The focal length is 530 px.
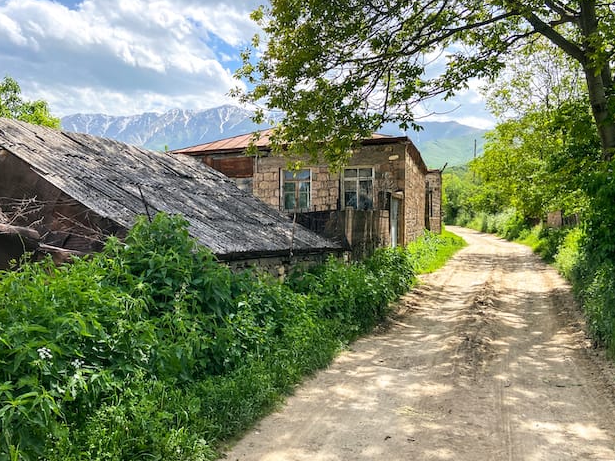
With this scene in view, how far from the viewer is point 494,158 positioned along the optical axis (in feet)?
81.8

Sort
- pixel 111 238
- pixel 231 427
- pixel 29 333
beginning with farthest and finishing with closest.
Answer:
pixel 111 238
pixel 231 427
pixel 29 333

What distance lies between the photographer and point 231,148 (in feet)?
63.4

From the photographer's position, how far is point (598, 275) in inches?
409

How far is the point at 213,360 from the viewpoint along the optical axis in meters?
6.14

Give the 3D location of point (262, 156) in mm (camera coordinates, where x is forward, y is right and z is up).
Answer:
(18897, -1610, 2638)

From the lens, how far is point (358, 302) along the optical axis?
10.0 metres

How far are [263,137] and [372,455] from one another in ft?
52.4

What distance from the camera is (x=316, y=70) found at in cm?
1103

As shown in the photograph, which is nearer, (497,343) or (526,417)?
(526,417)

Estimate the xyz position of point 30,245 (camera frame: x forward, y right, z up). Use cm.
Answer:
(721, -382, -21)

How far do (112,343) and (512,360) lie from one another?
591cm

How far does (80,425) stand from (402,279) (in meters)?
10.3

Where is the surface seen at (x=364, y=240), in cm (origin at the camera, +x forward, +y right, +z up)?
(1348, 144, -25)

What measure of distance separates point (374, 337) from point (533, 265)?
515 inches

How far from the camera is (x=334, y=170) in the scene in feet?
41.9

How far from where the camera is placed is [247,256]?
904 centimetres

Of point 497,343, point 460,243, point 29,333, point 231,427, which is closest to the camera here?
point 29,333

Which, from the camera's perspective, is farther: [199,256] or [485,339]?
[485,339]

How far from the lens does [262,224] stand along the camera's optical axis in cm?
1129

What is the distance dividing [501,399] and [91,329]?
15.1ft

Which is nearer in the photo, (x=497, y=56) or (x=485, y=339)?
(x=485, y=339)

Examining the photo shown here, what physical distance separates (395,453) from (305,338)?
9.76ft
